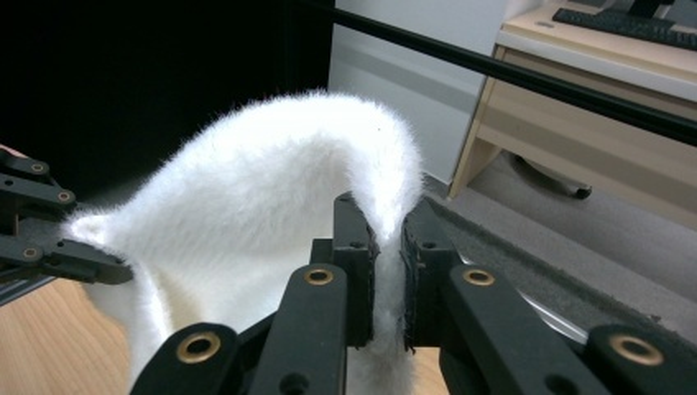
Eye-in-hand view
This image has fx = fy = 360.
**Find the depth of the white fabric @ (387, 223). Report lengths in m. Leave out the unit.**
0.095

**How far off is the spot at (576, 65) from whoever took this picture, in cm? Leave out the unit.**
102.7

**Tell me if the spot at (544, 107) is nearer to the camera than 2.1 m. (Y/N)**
Y.

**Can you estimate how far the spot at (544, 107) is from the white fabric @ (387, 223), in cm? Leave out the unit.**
128.7

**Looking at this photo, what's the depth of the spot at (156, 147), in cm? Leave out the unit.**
148.5

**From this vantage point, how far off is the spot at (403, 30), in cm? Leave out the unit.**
104.9

